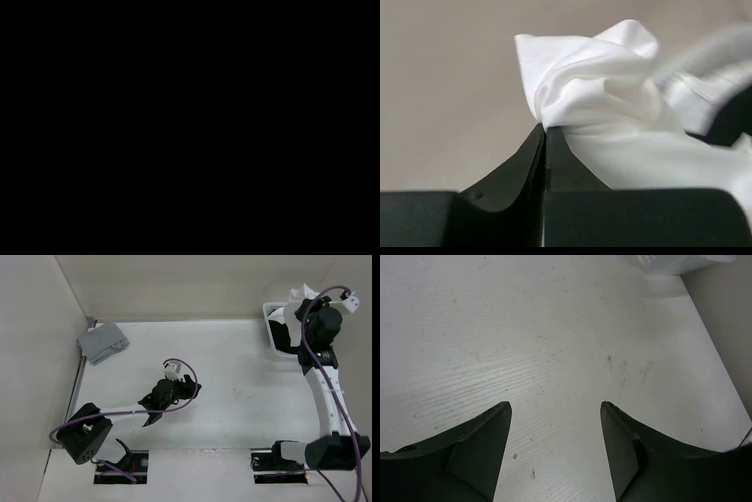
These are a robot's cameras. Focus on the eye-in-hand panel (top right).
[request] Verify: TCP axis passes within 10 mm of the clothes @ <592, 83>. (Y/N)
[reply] N
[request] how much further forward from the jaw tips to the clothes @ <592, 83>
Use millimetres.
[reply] about 9 mm
